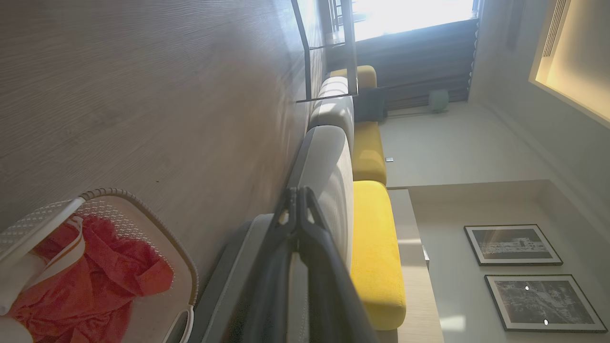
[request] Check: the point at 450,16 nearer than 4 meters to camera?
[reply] yes
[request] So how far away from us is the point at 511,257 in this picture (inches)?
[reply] 82.1 inches
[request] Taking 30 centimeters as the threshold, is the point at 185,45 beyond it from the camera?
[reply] yes
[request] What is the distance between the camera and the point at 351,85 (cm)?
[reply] 162.1 centimeters
